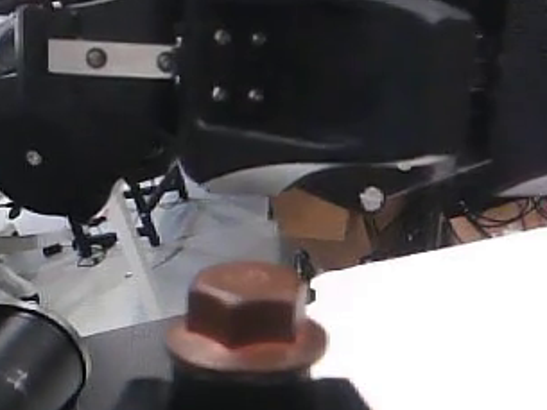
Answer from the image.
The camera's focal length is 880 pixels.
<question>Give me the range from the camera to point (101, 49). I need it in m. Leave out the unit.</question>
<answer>0.203</answer>
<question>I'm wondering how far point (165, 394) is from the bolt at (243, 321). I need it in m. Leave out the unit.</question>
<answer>0.014</answer>
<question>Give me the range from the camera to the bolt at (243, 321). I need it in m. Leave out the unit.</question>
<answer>0.104</answer>
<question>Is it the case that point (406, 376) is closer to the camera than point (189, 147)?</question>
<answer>No</answer>
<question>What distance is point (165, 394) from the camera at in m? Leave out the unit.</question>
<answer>0.108</answer>
